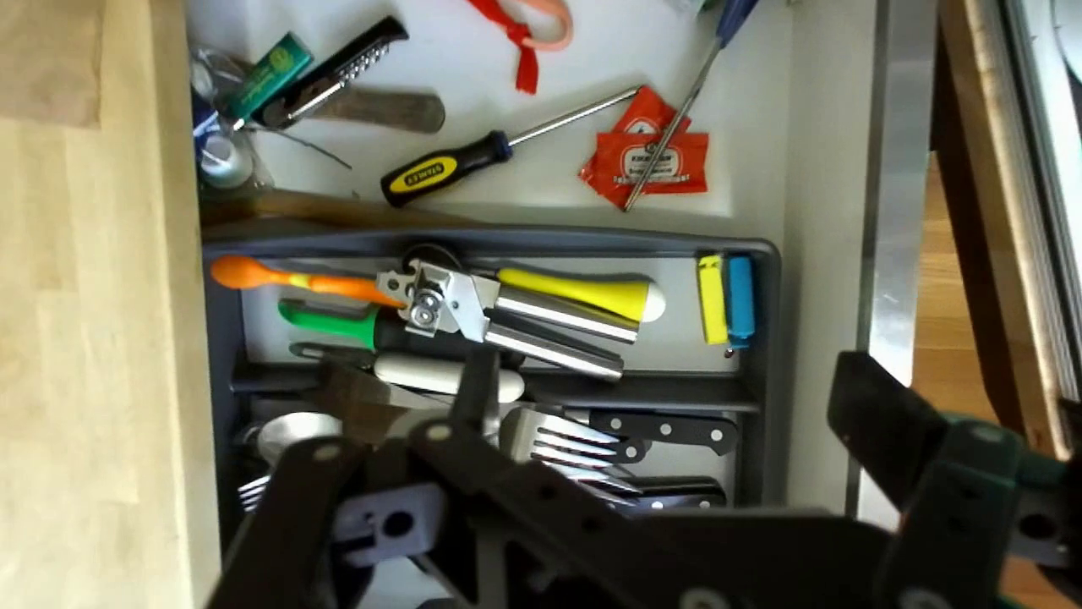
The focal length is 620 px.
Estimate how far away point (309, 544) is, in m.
0.086
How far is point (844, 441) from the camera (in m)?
0.153
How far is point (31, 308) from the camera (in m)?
0.283
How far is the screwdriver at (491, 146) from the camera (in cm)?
43.0
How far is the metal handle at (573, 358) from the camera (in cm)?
42.4
